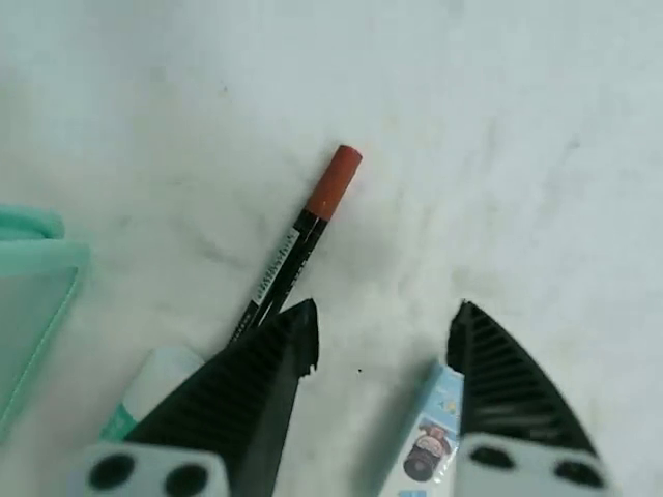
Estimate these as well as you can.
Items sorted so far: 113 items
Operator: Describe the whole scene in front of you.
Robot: I'm looking at a pale, slightly marked surface with a black pen that has a reddish-brown end lying on it. A teal-edged item sits at the left, with a white and teal object near the lower left, and a light blue item with a printed picture is at the bottom. My two black gripper fingers reach in from the bottom of the view.
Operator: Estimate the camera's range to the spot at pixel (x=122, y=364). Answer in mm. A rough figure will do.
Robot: 169 millimetres
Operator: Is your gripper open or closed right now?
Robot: My gripper is open, with a clear gap between its two black fingers.
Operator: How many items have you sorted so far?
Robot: 113 items
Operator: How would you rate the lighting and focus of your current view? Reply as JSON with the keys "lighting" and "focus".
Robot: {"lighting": "bright", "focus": "slightly soft"}
